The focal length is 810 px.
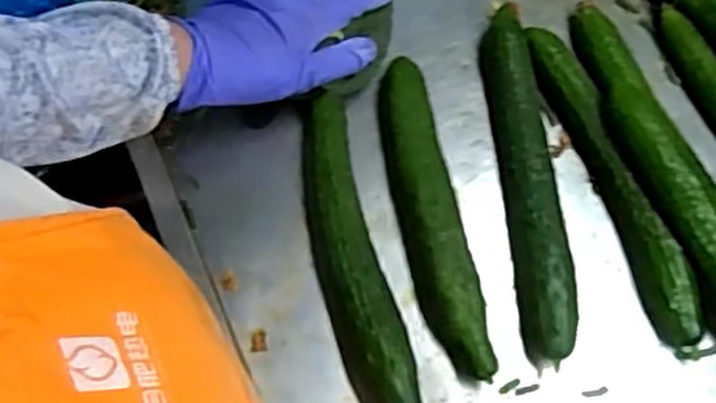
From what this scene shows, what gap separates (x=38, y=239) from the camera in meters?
0.261

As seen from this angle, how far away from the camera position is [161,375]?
269 mm

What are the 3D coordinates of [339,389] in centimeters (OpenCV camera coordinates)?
(-1.3, 12.9, 55.8)

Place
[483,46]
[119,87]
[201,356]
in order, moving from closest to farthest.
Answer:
[201,356] < [119,87] < [483,46]

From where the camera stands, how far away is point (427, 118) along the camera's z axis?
583 millimetres

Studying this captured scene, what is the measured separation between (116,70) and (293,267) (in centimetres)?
18.6

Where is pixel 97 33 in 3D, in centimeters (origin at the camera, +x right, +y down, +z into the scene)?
(-15.7, -10.2, 49.5)

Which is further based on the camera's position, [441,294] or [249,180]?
[249,180]

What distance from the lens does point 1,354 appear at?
22.8cm

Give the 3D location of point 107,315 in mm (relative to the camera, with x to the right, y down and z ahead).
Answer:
(-82, 37, 265)

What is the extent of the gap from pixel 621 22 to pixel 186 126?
35.7cm

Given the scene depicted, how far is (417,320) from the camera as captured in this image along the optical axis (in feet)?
1.895

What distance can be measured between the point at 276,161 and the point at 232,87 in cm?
7.9

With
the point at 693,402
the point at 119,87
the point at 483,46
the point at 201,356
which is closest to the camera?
the point at 201,356

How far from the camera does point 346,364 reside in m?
0.548

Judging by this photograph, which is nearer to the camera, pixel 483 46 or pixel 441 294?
pixel 441 294

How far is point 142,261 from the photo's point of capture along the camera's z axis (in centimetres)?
30.0

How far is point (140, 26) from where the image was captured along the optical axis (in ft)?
1.669

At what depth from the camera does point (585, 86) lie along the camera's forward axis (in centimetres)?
59.8

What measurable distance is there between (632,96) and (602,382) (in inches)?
8.01

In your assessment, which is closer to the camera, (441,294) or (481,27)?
(441,294)

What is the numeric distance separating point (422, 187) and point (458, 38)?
0.147 metres

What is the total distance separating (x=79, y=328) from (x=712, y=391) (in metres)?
0.462
